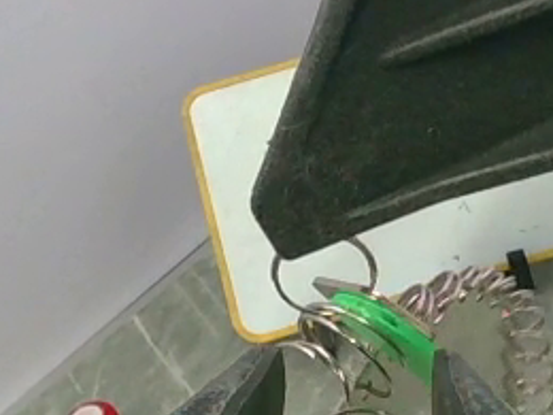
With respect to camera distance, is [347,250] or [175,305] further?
[175,305]

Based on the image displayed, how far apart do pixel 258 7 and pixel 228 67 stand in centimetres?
5.9

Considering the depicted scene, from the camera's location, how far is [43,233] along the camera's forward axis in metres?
0.676

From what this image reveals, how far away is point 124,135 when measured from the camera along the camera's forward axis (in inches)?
27.57

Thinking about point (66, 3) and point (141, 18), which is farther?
point (141, 18)

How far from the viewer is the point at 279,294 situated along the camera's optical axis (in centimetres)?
60.9

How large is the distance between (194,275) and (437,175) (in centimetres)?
61.5

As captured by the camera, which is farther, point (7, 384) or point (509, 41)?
point (7, 384)

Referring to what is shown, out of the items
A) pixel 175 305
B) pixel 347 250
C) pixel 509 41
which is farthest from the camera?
pixel 175 305

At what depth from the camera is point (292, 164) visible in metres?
0.130

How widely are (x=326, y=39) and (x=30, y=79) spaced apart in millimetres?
549

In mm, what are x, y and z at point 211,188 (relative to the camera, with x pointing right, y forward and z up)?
(-48, 648, 14)

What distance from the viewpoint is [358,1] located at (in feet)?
0.388

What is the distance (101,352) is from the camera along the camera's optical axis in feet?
2.263

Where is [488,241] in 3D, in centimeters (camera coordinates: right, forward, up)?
(15.4, 59.5, -2.5)

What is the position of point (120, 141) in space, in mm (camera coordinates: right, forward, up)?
(-124, 699, 52)

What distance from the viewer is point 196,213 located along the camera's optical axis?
774mm

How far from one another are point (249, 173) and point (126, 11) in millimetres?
158

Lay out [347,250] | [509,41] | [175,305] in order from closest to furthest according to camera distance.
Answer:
[509,41] < [347,250] < [175,305]

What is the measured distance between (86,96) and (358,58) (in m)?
0.571

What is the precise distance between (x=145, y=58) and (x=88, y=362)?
9.73 inches

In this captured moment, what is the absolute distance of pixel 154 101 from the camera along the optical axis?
0.710 m

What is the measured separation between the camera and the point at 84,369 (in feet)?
2.228
